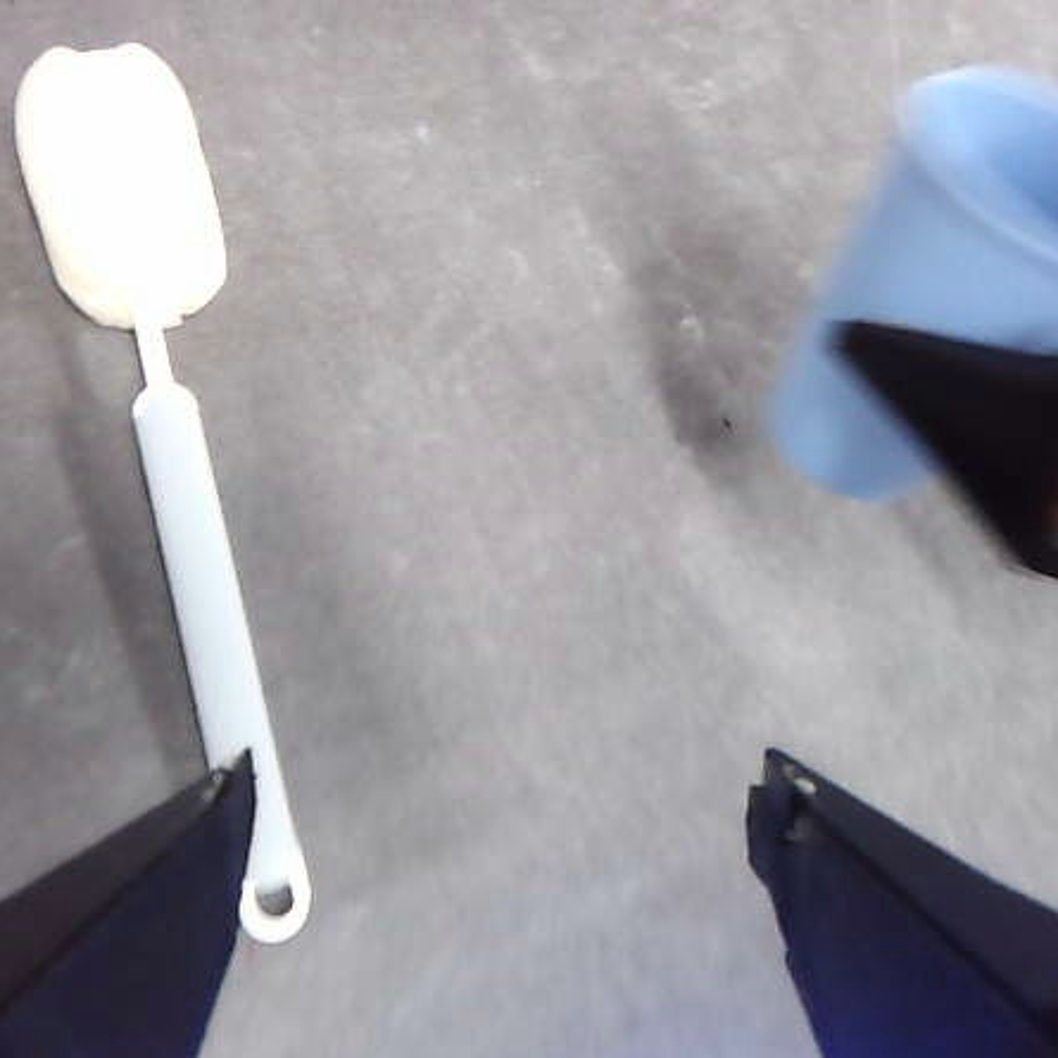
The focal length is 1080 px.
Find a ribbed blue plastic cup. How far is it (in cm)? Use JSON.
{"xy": [952, 238], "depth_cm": 27.8}
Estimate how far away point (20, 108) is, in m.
0.341
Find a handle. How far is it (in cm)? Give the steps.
Position in the image: (169, 429)
Opposite edges: (160, 369), (284, 941)
Apparent size = √((284 − 160)² + (941 − 369)²) = 585 px
Actual size ≈ 17.8 cm
Depth = focal length × actual size / apparent size = 1080 × 17.8 / 585 = 32.9 cm
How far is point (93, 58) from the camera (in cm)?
34.4
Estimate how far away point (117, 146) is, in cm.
33.3
